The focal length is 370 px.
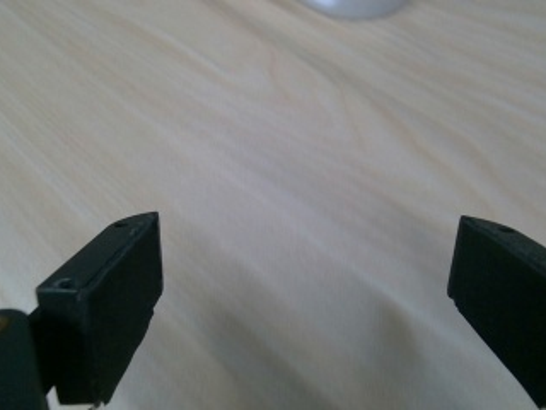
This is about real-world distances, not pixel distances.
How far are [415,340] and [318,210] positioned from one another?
0.054 meters

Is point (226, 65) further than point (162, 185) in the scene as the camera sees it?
Yes

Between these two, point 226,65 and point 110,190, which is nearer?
point 110,190

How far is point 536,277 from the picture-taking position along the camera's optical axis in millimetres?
69

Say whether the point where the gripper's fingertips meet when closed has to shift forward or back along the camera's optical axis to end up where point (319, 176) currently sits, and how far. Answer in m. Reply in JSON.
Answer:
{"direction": "forward", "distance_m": 0.034}

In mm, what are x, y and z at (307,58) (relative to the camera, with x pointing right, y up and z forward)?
(17, 70, 179)

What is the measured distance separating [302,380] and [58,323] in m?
0.075

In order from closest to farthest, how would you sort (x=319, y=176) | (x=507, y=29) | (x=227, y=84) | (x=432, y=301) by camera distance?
1. (x=432, y=301)
2. (x=319, y=176)
3. (x=227, y=84)
4. (x=507, y=29)

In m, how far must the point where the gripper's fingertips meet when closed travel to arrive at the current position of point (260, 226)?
0.026

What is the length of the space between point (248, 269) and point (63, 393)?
0.070m

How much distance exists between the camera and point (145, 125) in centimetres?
15.7

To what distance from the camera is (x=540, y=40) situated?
0.188 m

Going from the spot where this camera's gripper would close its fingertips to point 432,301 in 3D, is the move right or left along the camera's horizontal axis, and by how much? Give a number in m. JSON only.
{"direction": "right", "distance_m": 0.045}

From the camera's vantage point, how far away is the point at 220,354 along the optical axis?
0.374 feet

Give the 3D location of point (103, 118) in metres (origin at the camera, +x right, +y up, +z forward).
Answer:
(-0.073, 0.037, 0.159)

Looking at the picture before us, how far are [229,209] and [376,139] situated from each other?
68 mm

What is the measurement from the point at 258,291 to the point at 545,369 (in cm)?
7.8

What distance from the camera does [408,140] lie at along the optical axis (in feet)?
0.511

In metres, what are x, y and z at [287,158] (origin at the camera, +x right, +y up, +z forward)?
(0.006, 0.019, 0.150)

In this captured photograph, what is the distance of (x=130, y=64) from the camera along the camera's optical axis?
6.91 inches

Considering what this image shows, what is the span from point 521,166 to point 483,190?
0.072 feet

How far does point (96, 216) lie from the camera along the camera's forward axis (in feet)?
0.447

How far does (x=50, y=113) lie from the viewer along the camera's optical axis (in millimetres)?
160

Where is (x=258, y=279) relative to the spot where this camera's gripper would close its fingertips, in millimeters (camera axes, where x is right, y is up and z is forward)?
(-13, -19, 13)

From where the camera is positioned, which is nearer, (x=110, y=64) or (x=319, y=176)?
(x=319, y=176)

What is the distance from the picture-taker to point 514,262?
74mm

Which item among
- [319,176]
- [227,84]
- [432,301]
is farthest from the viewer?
[227,84]
